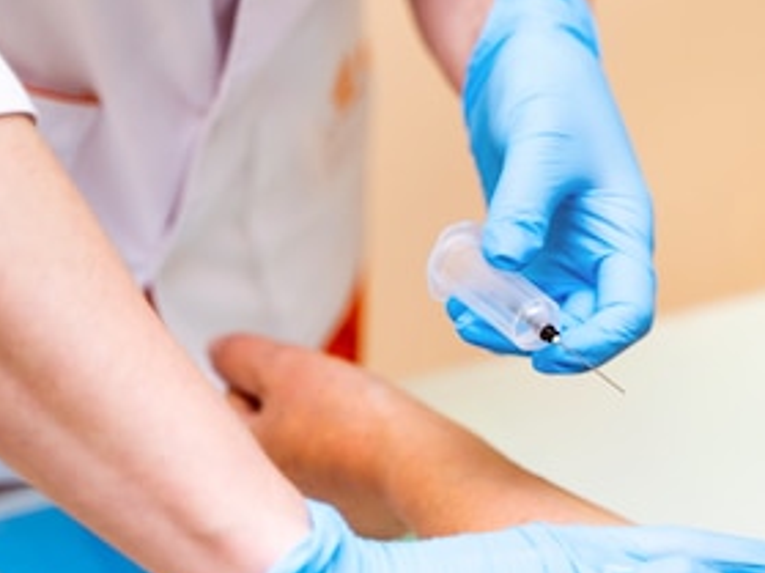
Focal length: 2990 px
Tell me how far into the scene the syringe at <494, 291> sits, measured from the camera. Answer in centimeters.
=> 117.9 cm
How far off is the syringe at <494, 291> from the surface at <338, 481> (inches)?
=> 5.4 in
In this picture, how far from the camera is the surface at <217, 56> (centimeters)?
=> 135.8 cm
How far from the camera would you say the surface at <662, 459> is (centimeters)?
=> 137.4 cm
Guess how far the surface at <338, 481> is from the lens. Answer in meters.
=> 1.267 m
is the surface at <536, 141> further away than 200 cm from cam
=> No
